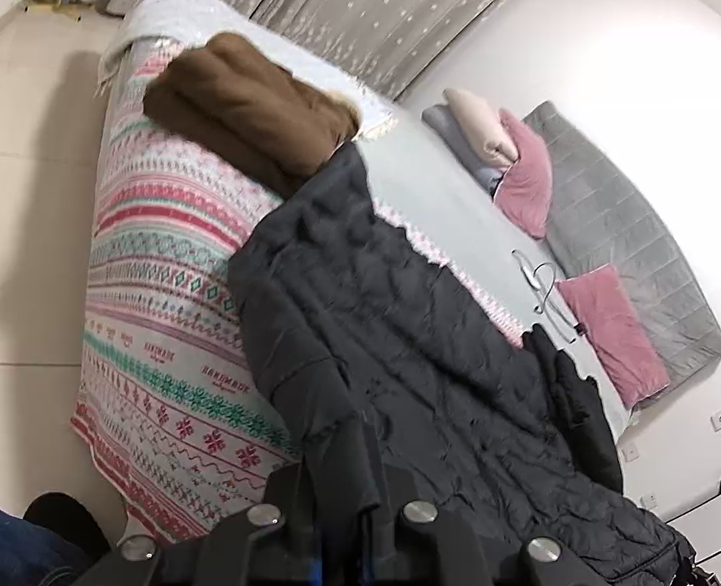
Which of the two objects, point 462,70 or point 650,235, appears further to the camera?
point 462,70

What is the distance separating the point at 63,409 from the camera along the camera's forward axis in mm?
556

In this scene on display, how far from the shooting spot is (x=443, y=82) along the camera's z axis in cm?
289.7

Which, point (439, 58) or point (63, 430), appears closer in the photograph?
point (63, 430)

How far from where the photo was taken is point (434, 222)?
1.152 meters

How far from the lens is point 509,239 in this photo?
1.692m

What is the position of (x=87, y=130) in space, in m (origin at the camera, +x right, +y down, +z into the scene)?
(-0.813, -0.527, 0.972)

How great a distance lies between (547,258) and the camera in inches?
82.38

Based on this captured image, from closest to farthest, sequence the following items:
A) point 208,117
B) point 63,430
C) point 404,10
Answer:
point 208,117 < point 63,430 < point 404,10

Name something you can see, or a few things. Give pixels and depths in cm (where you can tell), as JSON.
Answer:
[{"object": "grey quilted cover", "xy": [625, 229], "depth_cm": 197.8}, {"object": "patterned blanket", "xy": [171, 288]}, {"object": "folded brown garment", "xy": [250, 110], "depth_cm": 39.8}, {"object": "dark quilted coat", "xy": [408, 341]}, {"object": "wire hanger", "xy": [543, 288]}]

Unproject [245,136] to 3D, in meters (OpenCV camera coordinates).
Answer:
(-0.122, -0.174, 0.413)

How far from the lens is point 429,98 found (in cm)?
296.5

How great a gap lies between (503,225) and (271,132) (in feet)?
5.168

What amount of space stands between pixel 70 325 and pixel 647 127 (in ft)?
9.601

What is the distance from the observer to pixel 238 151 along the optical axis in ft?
1.375

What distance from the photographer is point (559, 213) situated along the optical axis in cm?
221.1

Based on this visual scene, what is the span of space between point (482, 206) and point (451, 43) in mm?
1916

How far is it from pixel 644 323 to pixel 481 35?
2444 mm
